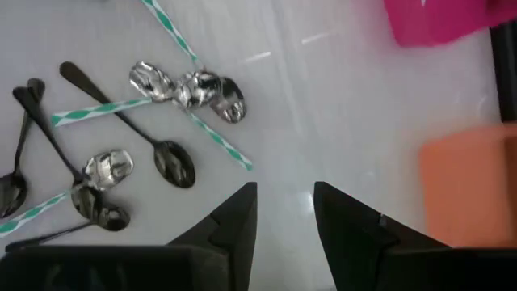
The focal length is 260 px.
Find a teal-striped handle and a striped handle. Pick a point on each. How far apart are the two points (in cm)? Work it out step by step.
Teal-striped handle: at (67, 117), depth ≈ 30.3 cm
Striped handle: at (14, 223), depth ≈ 32.3 cm
Difference across the image ≈ 15.3 cm
Depth difference = 32.3 − 30.3 = 2.0 cm
Total distance = √(difference across the image² + depth difference²) = √(15.3² + 2.0²) = 15.4 cm
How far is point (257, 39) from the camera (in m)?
0.300
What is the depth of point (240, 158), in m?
0.325
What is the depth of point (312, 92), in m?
0.317
